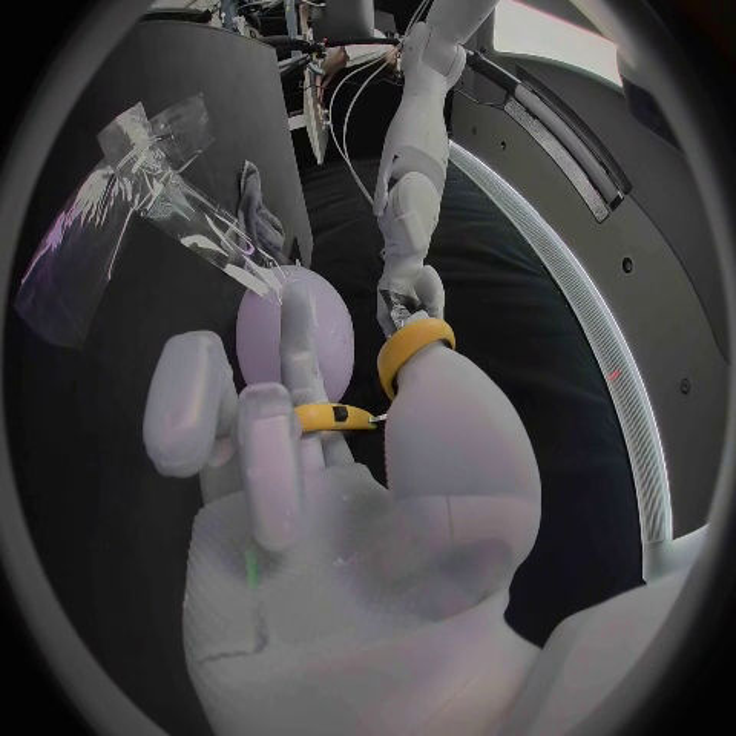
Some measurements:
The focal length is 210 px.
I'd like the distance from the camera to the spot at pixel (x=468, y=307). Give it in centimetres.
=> 102.6 cm.
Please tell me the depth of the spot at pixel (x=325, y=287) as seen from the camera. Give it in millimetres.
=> 245 mm.
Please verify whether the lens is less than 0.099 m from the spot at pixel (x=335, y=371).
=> No.
